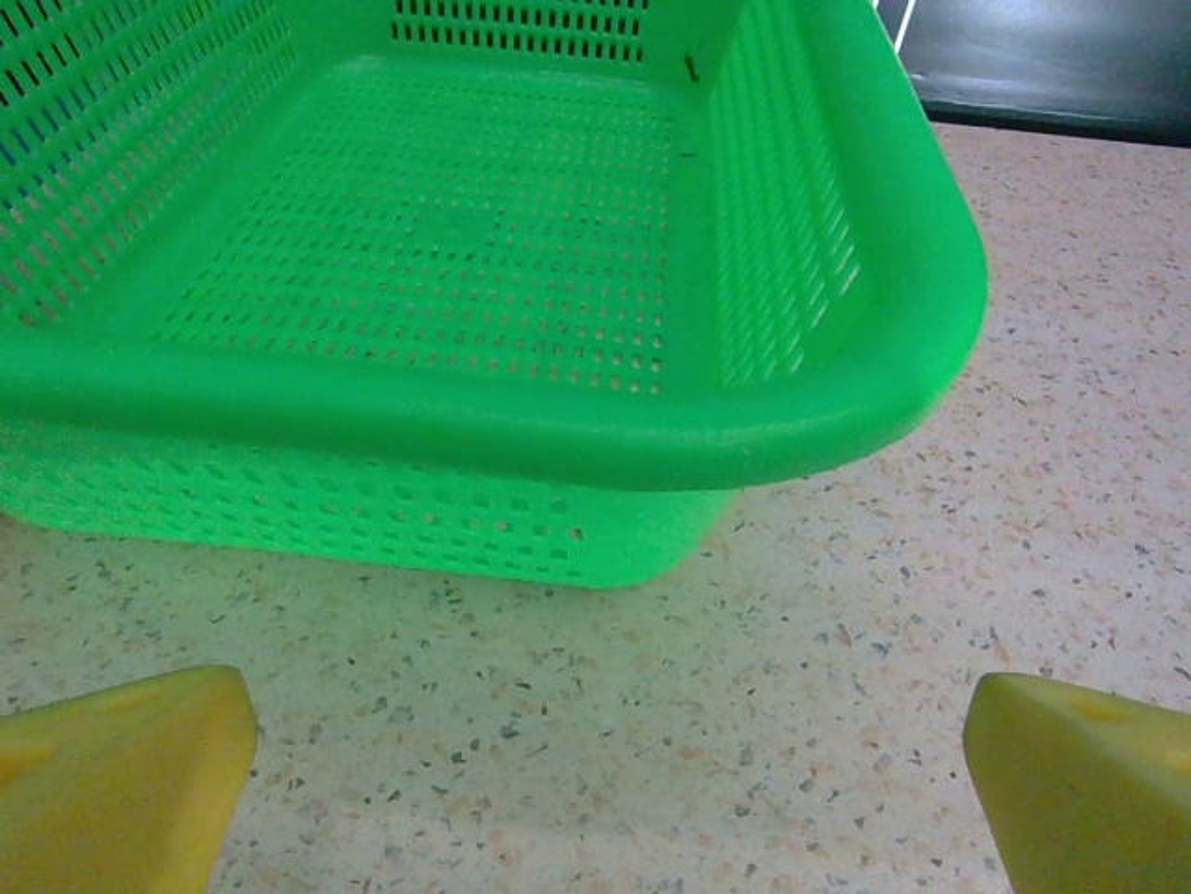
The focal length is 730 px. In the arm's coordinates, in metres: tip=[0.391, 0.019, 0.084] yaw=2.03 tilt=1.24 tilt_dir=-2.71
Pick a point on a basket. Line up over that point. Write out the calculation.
Basket: pixel (559, 419)
Where the gripper would land: (577, 863)
Gap right in the picture: about -0.007 m
Gap up in the picture: about 0.028 m
Picture right, in the arm's axes = (cos(yaw), sin(yaw)) = (cos(2.03), sin(2.03)) = (-0.443, 0.896)
Picture up, in the arm's axes = (-sin(yaw), cos(yaw)) = (-0.896, -0.443)
Move = gap right * picture right + gap up * picture up = -0.007 * (-0.443, 0.896) + 0.028 * (-0.896, -0.443) = (-0.022, -0.019) m
Goal = tip + move = (0.391, 0.019) + (-0.022, -0.019) = (0.369, 0.000) m
Distance to move = sqrt((-0.022)^2 + (-0.019)^2) = 0.029 m
Lined up before moving (within 0.02 m)? 0.029 >= 0.02, so no
